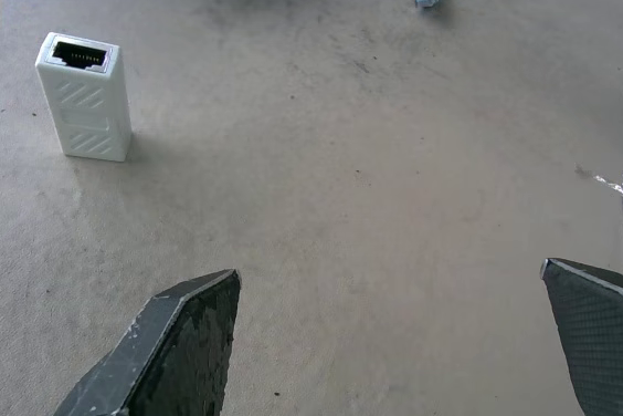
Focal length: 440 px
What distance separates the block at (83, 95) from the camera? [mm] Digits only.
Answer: 139
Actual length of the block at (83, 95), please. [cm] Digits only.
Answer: 4.0
